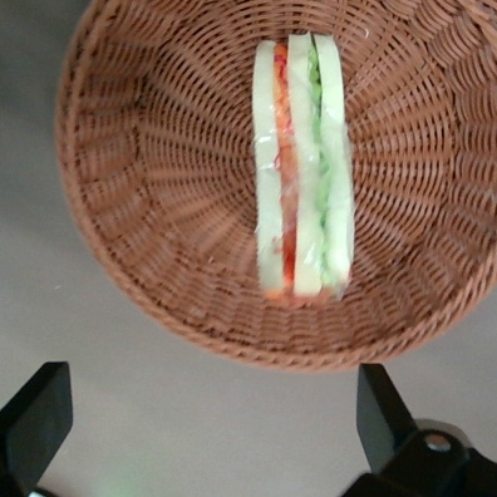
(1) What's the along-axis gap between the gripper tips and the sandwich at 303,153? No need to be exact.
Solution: Around 10 centimeters.
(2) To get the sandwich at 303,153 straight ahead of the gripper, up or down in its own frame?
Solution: Up.
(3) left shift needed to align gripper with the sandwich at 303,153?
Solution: No.
